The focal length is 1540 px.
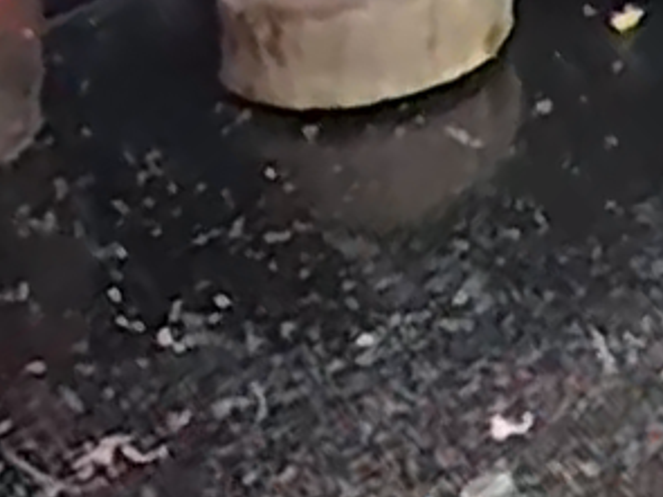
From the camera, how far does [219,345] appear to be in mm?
383

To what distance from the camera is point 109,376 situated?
0.379 m

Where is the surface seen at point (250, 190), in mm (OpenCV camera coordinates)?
(-23, -16, 434)

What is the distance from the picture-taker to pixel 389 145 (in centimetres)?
44.6

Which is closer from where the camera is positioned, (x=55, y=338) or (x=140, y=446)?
(x=140, y=446)

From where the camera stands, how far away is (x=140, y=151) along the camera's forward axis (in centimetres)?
45.7

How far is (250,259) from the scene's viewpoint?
411 mm

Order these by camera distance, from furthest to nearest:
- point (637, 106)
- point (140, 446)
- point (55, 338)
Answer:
point (637, 106) > point (55, 338) > point (140, 446)

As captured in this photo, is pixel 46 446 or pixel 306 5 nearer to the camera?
pixel 46 446

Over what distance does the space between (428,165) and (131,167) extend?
8.7cm

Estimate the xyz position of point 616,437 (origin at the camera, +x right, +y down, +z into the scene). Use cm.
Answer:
(6.3, 4.2, 33.7)

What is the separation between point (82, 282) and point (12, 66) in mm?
74

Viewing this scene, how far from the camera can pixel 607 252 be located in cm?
38.6

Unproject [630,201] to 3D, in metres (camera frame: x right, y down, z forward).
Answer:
(0.079, -0.012, 0.401)

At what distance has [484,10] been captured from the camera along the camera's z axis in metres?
0.453

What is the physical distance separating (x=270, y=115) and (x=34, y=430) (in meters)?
0.130

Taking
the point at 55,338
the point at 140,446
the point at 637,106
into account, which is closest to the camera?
the point at 140,446

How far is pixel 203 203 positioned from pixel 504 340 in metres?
0.107

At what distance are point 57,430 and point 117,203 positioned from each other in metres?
0.089

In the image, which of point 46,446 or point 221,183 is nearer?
point 46,446

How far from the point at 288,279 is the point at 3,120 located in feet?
0.368

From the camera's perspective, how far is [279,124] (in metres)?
0.453

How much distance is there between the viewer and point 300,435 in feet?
1.157
